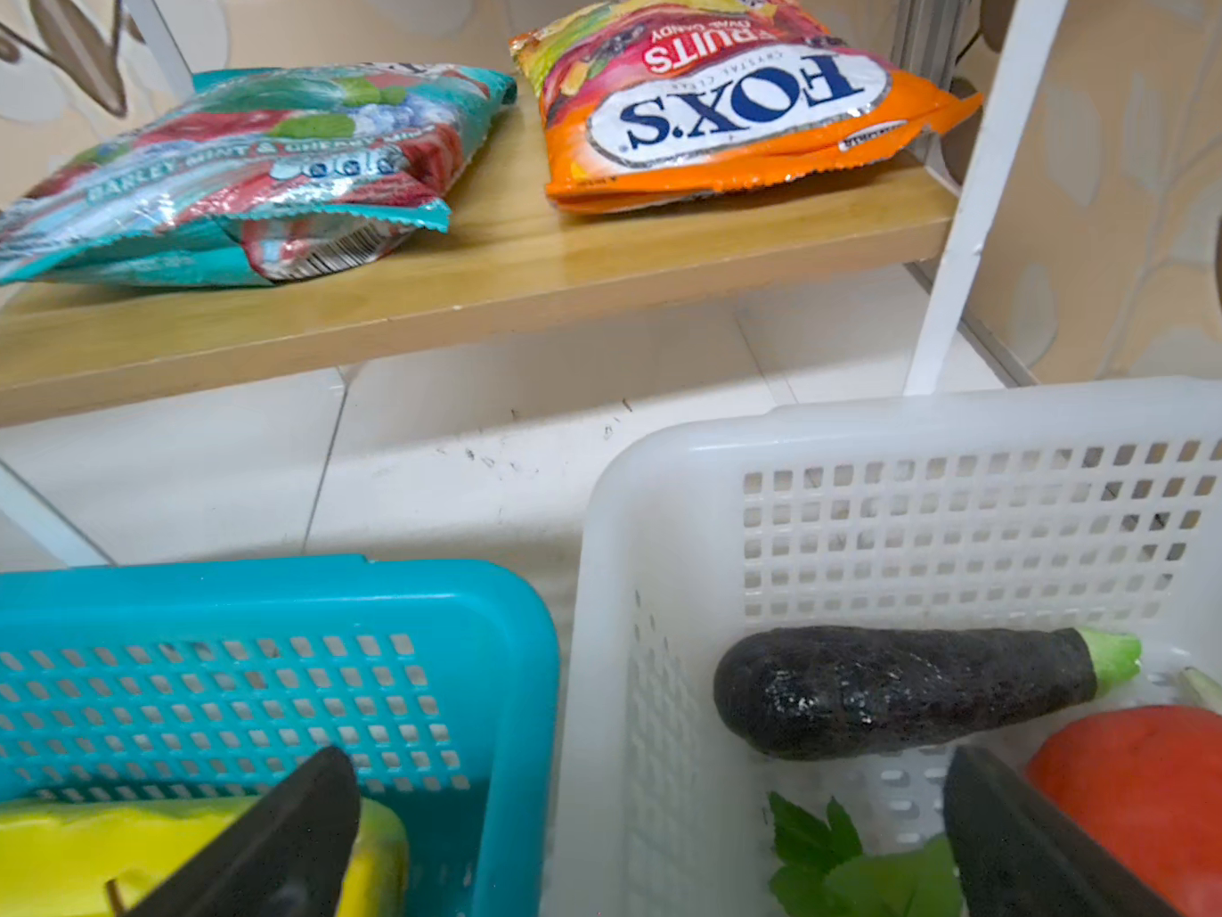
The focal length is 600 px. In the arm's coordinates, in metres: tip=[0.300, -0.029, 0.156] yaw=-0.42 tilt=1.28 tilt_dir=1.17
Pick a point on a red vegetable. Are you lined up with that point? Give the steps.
Red vegetable: at (1202, 827)
Where the gripper would land if lowered vertically: (666, 890)
Offset right in the picture ≈ 0.131 m
Offset up in the picture ≈ 0.011 m
Picture right, in the arm's axes = (cos(yaw), sin(yaw)) = (cos(-0.42), sin(-0.42)) = (0.913, -0.408)
Picture up, in the arm's axes = (-sin(yaw), cos(yaw)) = (0.408, 0.913)
Move = offset right × picture right + offset up × picture up = 0.131 × (0.913, -0.408) + 0.011 × (0.408, 0.913) = (0.124, -0.043) m
Goal = tip + move = (0.300, -0.029) + (0.124, -0.043) = (0.424, -0.072) m
Distance to move = √(0.124² + (-0.043)²) = 0.131 m
Lined up (within 0.02 m)? 0.131 ≥ 0.02, so no
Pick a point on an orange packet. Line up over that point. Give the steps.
Orange packet: at (730, 105)
Where the gripper would land if lowered vertically: (666, 890)
Offset right in the picture ≈ 0.029 m
Offset up in the picture ≈ 0.166 m
Picture right, in the arm's axes = (cos(yaw), sin(yaw)) = (cos(-0.42), sin(-0.42)) = (0.913, -0.408)
Picture up, in the arm's axes = (-sin(yaw), cos(yaw)) = (0.408, 0.913)
Move = offset right × picture right + offset up × picture up = 0.029 × (0.913, -0.408) + 0.166 × (0.408, 0.913) = (0.094, 0.140) m
Goal = tip + move = (0.300, -0.029) + (0.094, 0.140) = (0.394, 0.111) m
Distance to move = √(0.094² + 0.140²) = 0.169 m
Already lined up (within 0.02 m)? 0.169 ≥ 0.02, so no
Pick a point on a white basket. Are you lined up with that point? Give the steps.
White basket: at (980, 513)
Where the gripper would land if lowered vertically: (666, 890)
Offset right in the picture ≈ 0.112 m
Offset up in the picture ≈ 0.102 m
Picture right, in the arm's axes = (cos(yaw), sin(yaw)) = (cos(-0.42), sin(-0.42)) = (0.913, -0.408)
Picture up, in the arm's axes = (-sin(yaw), cos(yaw)) = (0.408, 0.913)
Move = offset right × picture right + offset up × picture up = 0.112 × (0.913, -0.408) + 0.102 × (0.408, 0.913) = (0.144, 0.047) m
Goal = tip + move = (0.300, -0.029) + (0.144, 0.047) = (0.444, 0.018) m
Distance to move = √(0.144² + 0.047²) = 0.151 m
Lined up (within 0.02 m)? 0.151 ≥ 0.02, so no
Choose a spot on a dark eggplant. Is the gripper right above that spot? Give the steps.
Dark eggplant: at (906, 689)
Where the gripper would land if lowered vertically: (666, 890)
Offset right in the picture ≈ 0.080 m
Offset up in the picture ≈ 0.059 m
Picture right, in the arm's axes = (cos(yaw), sin(yaw)) = (cos(-0.42), sin(-0.42)) = (0.913, -0.408)
Picture up, in the arm's axes = (-sin(yaw), cos(yaw)) = (0.408, 0.913)
Move = offset right × picture right + offset up × picture up = 0.080 × (0.913, -0.408) + 0.059 × (0.408, 0.913) = (0.097, 0.021) m
Goal = tip + move = (0.300, -0.029) + (0.097, 0.021) = (0.397, -0.008) m
Distance to move = √(0.097² + 0.021²) = 0.099 m
Lined up (within 0.02 m)? 0.099 ≥ 0.02, so no
